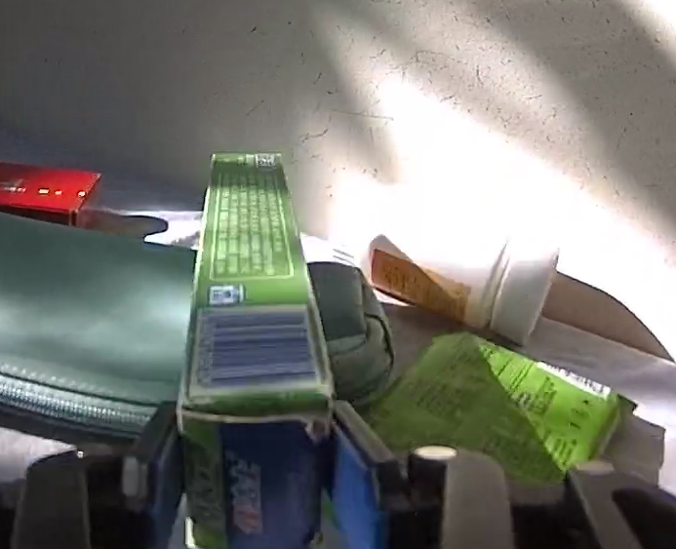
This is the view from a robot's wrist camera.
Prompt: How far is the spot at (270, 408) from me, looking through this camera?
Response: 12 centimetres

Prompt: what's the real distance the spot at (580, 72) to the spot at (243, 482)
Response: 27 centimetres

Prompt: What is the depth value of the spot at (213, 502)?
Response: 12 centimetres

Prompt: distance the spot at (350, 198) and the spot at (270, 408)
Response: 29 centimetres

